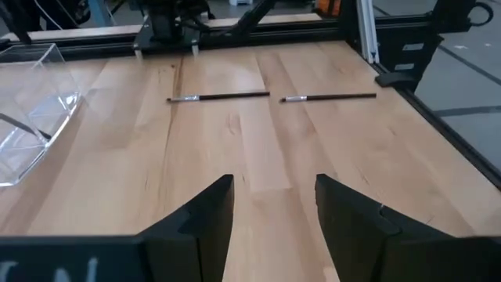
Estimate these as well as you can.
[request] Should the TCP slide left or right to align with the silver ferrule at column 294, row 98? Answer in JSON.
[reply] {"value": "right"}
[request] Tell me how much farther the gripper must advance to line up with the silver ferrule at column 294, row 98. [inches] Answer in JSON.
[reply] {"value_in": 10.8}
